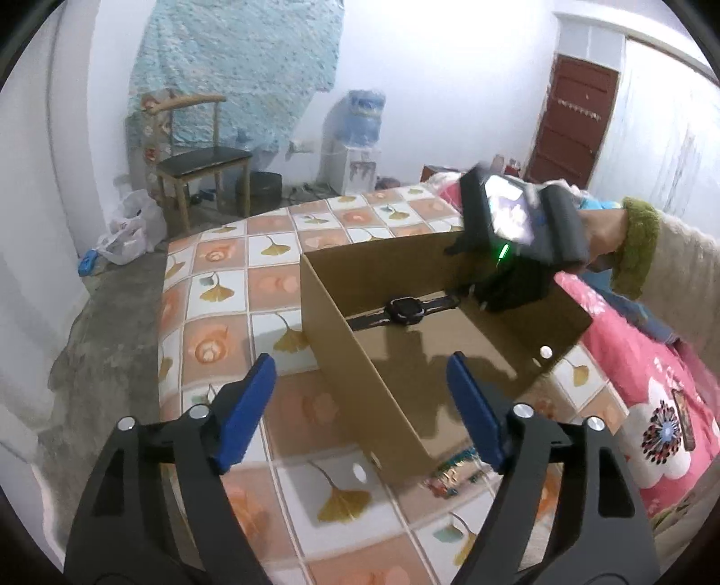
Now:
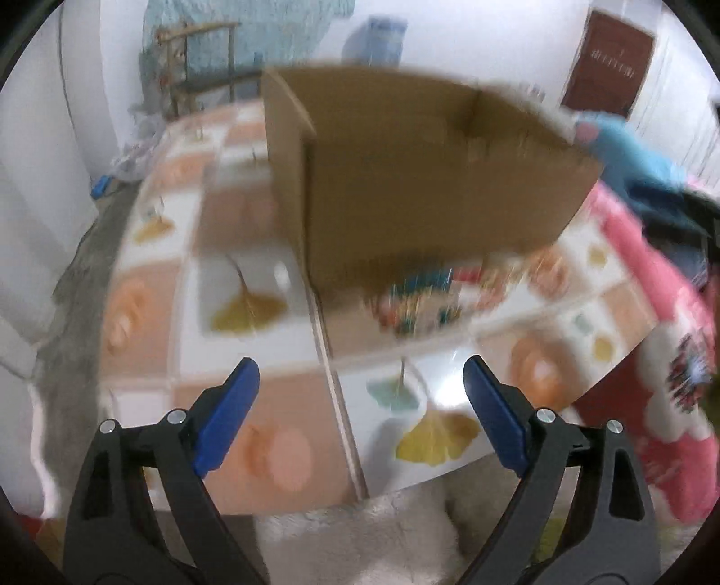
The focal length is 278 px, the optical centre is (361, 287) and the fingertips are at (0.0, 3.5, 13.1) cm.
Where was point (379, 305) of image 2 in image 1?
[432, 483]
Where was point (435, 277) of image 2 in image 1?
[464, 452]
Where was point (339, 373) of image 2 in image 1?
[415, 531]
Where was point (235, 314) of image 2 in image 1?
[335, 509]
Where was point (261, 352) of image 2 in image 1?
[360, 530]
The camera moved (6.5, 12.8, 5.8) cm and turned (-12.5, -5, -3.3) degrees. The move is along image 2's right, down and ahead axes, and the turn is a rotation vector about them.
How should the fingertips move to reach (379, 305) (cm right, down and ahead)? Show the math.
Same point in image 1: (432, 483)
Lens distortion: too large to triangulate
Depth ≈ 18.2 cm
Right of the camera = (x - centre x) × depth / focal length = (379 - 361) × 18.2 / 278 = 1.2 cm
Down from the camera = (y - centre y) × depth / focal length = (305 - 287) × 18.2 / 278 = 1.2 cm
Offset = (right, down, depth) - fingertips = (1.2, 1.2, 18.2) - (0.0, 3.5, 13.1) = (1.2, -2.3, 5.1) cm
Between the fingers? no
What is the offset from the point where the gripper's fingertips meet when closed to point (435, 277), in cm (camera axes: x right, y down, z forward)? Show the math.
Same point in image 1: (464, 452)
Lens distortion: too large to triangulate
Depth ≈ 20.2 cm
Right of the camera = (x - centre x) × depth / focal length = (435 - 361) × 20.2 / 278 = 5.4 cm
Down from the camera = (y - centre y) × depth / focal length = (277 - 287) × 20.2 / 278 = -0.7 cm
Offset = (right, down, depth) - fingertips = (5.4, -0.7, 20.2) - (0.0, 3.5, 13.1) = (5.4, -4.2, 7.1) cm
Between the fingers? no
